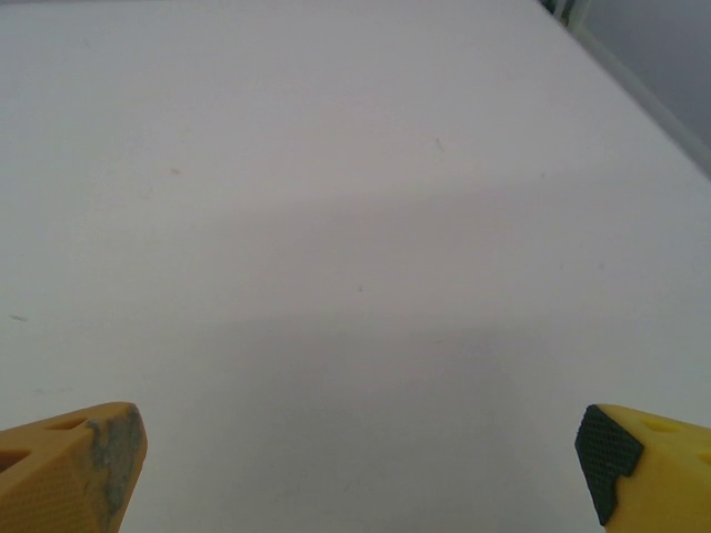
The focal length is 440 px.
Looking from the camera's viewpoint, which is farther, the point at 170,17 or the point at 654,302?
the point at 170,17

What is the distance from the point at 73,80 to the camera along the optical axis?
0.978 feet

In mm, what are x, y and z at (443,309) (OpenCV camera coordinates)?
(40, 20, 199)

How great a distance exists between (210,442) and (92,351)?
6.7cm

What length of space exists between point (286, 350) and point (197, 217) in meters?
0.092

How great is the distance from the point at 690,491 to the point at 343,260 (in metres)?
0.164

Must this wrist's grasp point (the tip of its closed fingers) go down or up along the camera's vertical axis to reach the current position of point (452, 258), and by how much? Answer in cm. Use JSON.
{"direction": "up", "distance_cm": 3.9}

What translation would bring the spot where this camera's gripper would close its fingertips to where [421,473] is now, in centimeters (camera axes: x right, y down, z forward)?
(2.2, 4.0, 6.4)

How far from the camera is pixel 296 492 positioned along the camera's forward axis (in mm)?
153

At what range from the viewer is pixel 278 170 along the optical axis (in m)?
0.250

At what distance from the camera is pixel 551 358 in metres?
0.186

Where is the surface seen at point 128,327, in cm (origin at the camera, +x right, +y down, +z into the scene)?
(-10.0, 2.7, 18.9)

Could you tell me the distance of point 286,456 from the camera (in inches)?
6.28

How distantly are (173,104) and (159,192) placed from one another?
83mm

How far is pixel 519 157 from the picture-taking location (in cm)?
26.4

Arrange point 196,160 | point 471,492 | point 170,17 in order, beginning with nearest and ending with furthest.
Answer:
point 471,492 < point 196,160 < point 170,17

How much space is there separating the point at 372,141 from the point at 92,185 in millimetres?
162

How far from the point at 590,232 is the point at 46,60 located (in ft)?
1.253

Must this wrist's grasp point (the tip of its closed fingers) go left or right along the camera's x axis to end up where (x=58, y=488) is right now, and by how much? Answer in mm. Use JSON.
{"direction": "left", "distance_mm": 50}

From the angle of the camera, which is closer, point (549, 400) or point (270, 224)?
point (549, 400)

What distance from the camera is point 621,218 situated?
237 mm

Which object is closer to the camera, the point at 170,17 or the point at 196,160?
the point at 196,160

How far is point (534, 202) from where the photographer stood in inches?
9.52

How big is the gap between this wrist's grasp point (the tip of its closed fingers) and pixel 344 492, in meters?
0.075

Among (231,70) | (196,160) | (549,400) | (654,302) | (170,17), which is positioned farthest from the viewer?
(170,17)

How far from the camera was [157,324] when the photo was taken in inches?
7.47

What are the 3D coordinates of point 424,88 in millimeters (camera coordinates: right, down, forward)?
(47, -125, 305)
